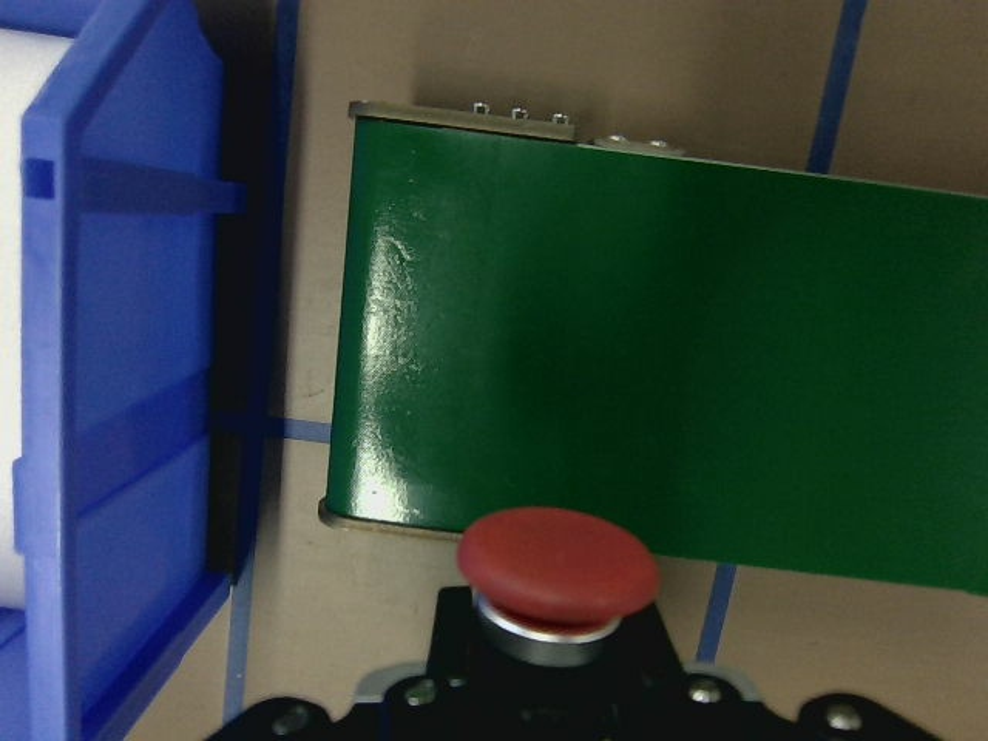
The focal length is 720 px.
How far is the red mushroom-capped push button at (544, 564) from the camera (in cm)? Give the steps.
True span ≈ 3.6 cm
Edges: (459, 548), (657, 587)
Span in the image = sqrt((657 - 459)^2 + (587 - 548)^2) = 202 px
Distance from the camera = focal length * true span / span in the image = 720 * 3.6 / 202 = 12.8 cm
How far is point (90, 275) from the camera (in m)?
0.220
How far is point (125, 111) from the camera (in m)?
0.227
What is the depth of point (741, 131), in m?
0.315
